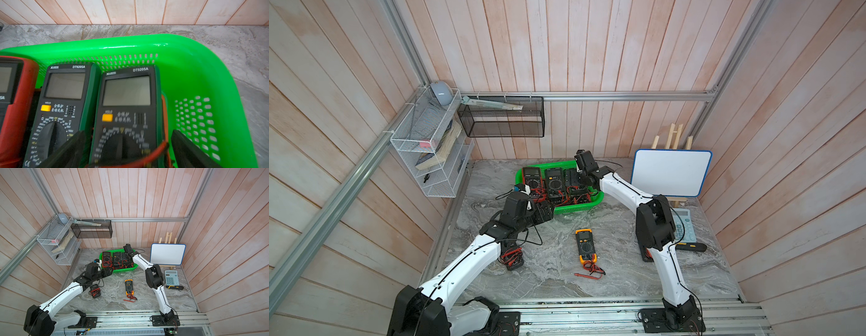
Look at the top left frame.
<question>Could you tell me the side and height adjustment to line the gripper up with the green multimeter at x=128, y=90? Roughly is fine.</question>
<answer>0 cm left, then 3 cm up.</answer>
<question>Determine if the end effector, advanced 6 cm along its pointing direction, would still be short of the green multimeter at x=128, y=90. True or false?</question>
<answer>False.</answer>
